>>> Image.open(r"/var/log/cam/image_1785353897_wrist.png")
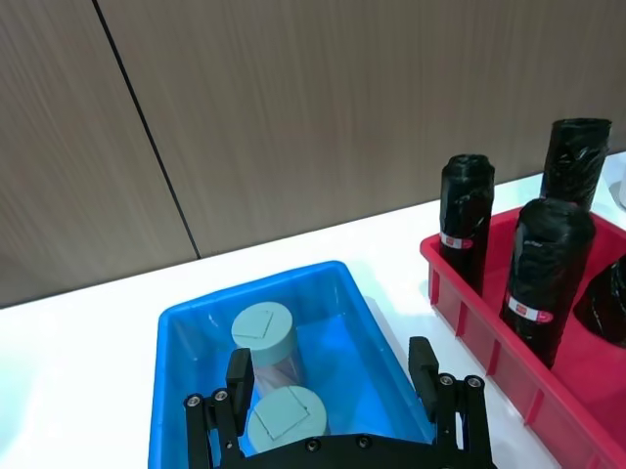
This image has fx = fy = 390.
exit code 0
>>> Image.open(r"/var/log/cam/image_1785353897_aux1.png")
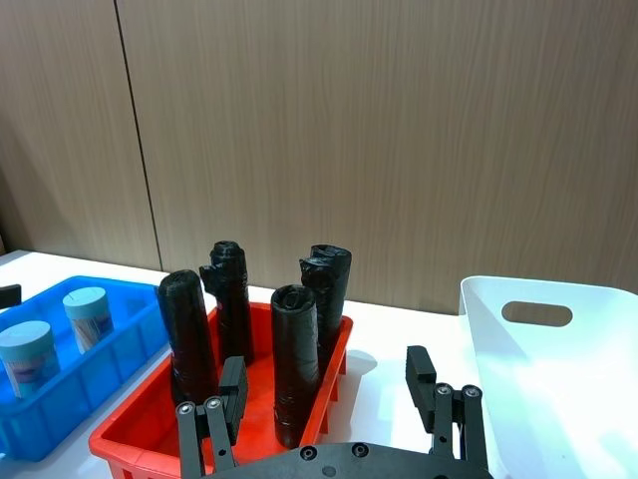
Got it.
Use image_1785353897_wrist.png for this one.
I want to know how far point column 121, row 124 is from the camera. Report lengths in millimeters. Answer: 402 millimetres, roughly.
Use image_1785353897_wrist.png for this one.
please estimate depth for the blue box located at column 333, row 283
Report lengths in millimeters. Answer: 382 millimetres from the camera.
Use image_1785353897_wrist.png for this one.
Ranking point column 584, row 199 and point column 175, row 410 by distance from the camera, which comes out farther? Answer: It's point column 584, row 199.
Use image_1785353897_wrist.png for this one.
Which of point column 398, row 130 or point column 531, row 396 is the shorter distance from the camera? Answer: point column 531, row 396
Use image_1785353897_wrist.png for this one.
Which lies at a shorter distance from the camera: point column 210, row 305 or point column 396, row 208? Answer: Point column 210, row 305.
